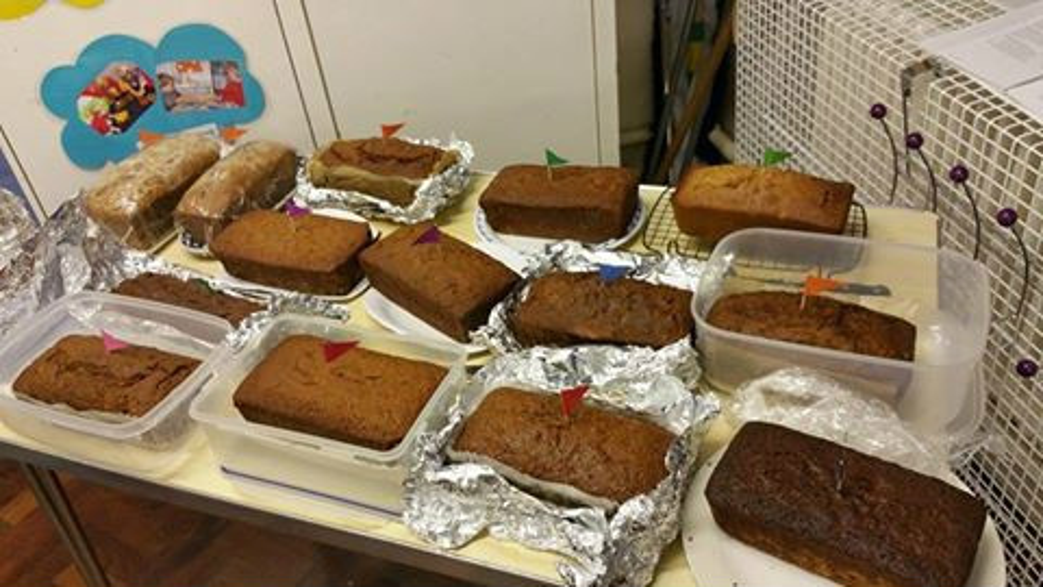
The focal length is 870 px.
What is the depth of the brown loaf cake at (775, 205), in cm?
136.0
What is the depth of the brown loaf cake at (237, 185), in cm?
159.5
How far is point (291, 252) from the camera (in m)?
1.43
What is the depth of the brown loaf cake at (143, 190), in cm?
159.7
